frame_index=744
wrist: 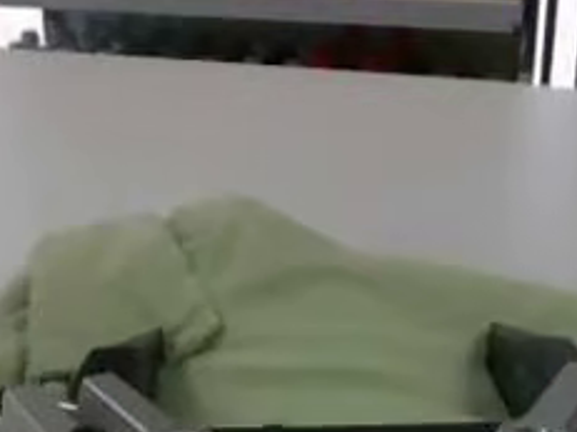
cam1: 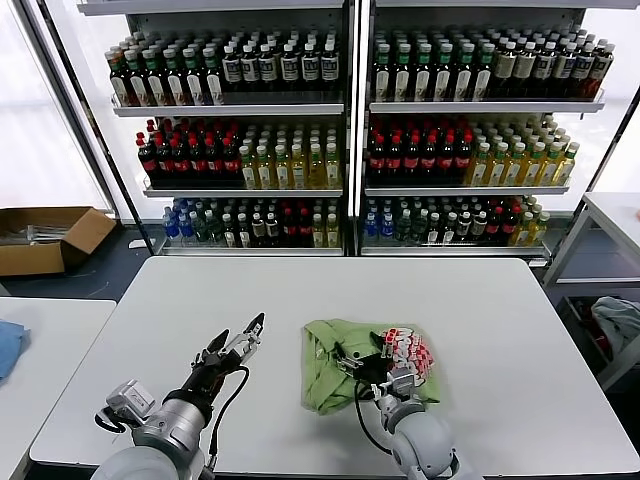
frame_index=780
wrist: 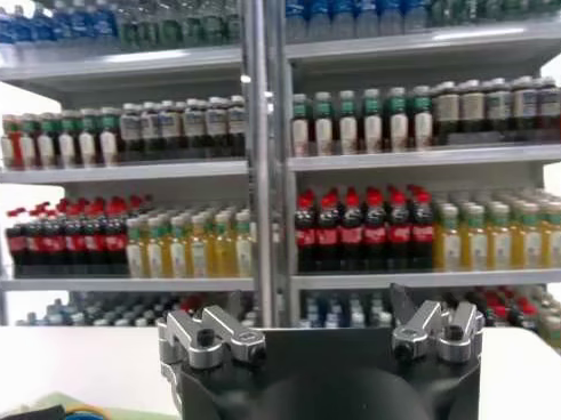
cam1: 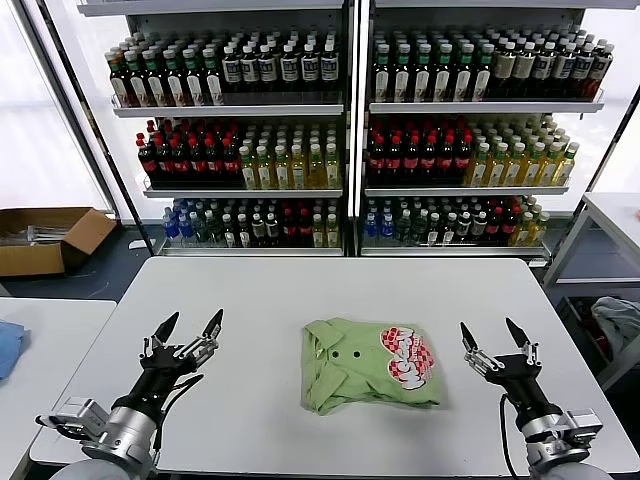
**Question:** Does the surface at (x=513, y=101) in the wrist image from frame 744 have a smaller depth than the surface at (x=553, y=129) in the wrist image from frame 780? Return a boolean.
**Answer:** true

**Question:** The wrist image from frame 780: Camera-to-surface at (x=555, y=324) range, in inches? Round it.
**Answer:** 39 inches

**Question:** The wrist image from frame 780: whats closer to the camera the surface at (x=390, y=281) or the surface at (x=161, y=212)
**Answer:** the surface at (x=390, y=281)

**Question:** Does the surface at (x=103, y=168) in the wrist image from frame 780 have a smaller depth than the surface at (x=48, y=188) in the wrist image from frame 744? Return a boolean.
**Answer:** false

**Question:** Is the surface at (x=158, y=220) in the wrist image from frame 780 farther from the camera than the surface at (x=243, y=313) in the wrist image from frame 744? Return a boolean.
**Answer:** true

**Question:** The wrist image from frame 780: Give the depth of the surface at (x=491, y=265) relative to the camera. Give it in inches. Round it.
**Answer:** 41 inches

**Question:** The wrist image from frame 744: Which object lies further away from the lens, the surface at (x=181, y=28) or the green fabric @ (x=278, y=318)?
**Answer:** the surface at (x=181, y=28)

